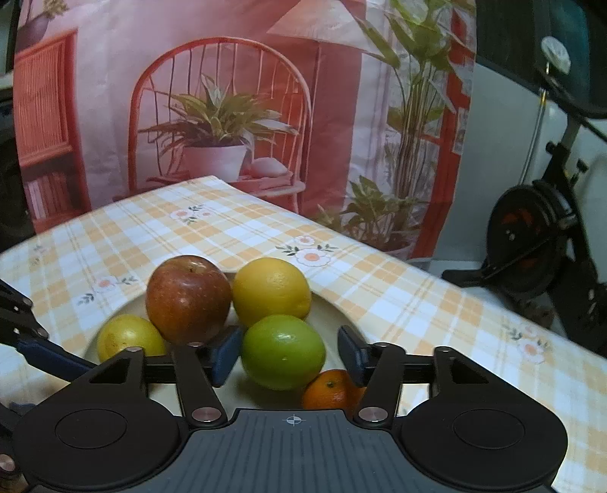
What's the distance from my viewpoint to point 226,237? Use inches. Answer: Approx. 13.7 in.
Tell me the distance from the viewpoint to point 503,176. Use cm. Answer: Approx. 104.7 cm.
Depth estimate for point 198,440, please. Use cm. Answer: Approx. 4.5 cm.
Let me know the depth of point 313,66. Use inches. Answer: Approx. 20.3 in.
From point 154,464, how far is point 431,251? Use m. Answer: Approx. 1.018 m.
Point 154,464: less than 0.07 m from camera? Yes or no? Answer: Yes.
